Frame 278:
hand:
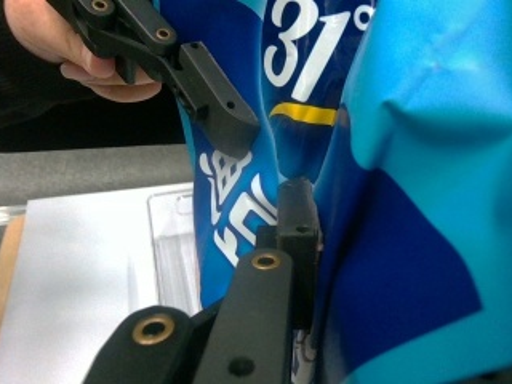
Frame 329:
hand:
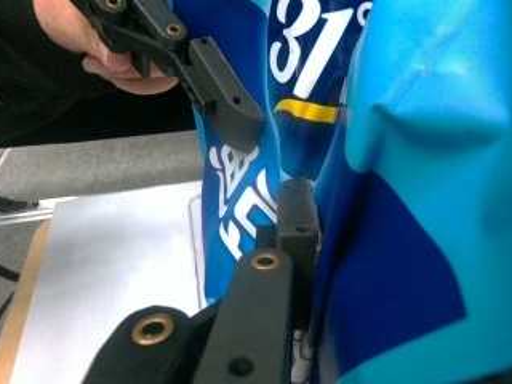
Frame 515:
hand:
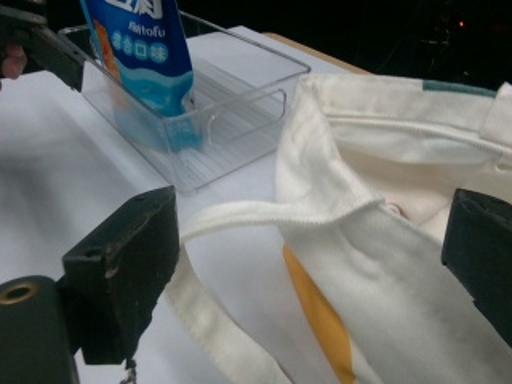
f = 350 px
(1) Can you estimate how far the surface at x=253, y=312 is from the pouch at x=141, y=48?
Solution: 22.1 centimetres
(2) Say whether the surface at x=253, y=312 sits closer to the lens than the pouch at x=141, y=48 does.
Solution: Yes
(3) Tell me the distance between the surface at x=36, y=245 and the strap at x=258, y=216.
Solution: 21.1 centimetres
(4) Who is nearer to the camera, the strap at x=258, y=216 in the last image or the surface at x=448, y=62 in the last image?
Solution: The strap at x=258, y=216 in the last image
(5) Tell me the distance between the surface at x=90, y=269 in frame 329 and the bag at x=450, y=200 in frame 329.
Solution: 37.2 centimetres
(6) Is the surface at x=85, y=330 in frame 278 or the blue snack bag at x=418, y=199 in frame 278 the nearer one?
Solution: The blue snack bag at x=418, y=199 in frame 278
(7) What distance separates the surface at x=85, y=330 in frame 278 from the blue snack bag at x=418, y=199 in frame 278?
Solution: 41.4 centimetres
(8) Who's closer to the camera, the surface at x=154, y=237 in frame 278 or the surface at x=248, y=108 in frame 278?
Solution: The surface at x=248, y=108 in frame 278
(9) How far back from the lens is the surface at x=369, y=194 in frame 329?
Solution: 6.3 centimetres
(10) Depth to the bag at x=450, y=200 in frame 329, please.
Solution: 4.9 centimetres
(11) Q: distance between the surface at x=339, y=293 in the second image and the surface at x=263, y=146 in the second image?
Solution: 7.0 centimetres
